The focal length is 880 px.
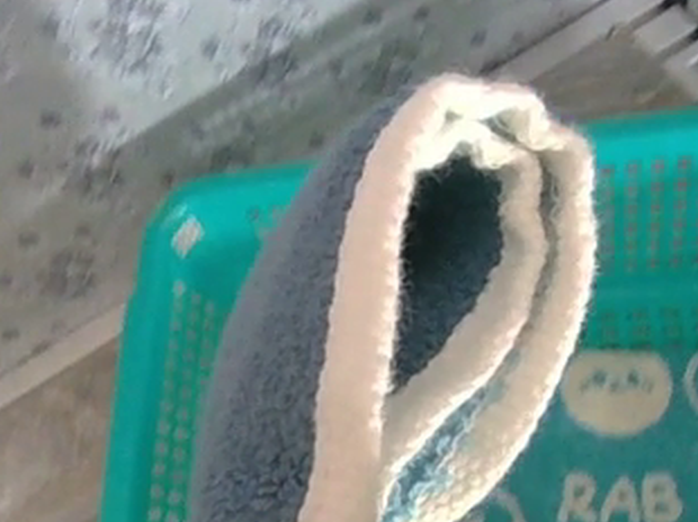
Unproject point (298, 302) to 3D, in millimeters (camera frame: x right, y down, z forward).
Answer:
(-4, 4, 76)

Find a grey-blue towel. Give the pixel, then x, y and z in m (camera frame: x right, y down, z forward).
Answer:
(311,370), at (-0.003, 0.009, 0.073)

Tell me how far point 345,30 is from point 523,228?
420 millimetres

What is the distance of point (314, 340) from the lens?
2.90 inches

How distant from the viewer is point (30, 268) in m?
0.513

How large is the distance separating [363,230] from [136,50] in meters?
0.390

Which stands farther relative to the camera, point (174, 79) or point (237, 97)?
point (237, 97)

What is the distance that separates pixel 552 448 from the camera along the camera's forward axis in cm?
43.1

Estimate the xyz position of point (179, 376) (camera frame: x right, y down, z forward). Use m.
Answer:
(-0.084, 0.057, 0.426)

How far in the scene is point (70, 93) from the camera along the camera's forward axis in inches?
17.22

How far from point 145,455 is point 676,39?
0.403 metres

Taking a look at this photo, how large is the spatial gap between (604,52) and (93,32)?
12.46 inches

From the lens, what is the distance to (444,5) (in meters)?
0.525

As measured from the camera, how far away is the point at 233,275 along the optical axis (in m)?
0.470

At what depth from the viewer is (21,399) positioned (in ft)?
1.785

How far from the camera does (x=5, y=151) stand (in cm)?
44.2

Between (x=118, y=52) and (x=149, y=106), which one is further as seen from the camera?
(x=149, y=106)

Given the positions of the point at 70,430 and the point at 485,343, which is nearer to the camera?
the point at 485,343
